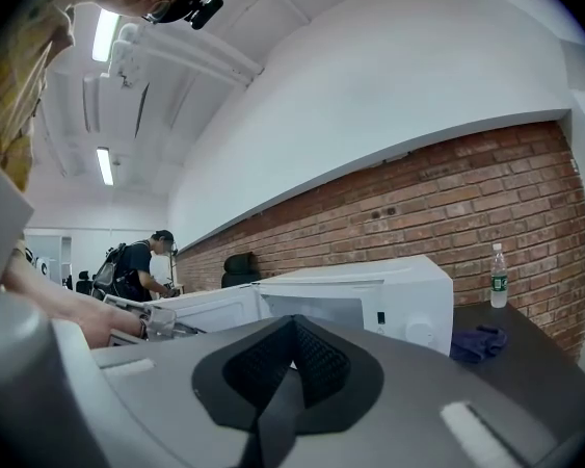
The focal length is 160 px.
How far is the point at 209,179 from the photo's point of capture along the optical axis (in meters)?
1.620

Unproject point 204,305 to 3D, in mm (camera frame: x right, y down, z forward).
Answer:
(-210, 166, 323)

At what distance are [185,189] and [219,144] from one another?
1374 millimetres

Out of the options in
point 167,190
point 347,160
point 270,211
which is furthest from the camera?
point 167,190

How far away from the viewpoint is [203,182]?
5.773ft

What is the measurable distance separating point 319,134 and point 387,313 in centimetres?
81.7

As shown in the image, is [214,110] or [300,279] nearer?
[300,279]

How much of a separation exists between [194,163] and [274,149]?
1.905m

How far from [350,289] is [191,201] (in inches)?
96.73

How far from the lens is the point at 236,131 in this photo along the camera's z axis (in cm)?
128.5

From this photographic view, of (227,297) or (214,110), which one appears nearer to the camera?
(227,297)

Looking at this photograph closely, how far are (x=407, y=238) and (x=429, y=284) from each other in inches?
20.71

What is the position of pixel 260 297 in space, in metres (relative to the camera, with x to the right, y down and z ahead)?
(-0.092, 0.182, 0.423)

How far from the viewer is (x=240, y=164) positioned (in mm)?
1191

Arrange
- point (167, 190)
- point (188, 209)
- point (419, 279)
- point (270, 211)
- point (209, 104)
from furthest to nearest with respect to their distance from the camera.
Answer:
point (167, 190)
point (188, 209)
point (209, 104)
point (270, 211)
point (419, 279)

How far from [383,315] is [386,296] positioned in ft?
0.150

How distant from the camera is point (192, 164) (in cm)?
218.6

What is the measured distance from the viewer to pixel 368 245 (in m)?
0.697

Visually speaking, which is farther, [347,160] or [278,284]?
[347,160]

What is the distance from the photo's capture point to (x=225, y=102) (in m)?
1.561

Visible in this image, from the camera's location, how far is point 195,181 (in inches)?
77.70

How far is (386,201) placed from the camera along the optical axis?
25.53 inches

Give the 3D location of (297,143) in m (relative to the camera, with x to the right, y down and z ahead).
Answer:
(0.027, -0.510, 0.815)
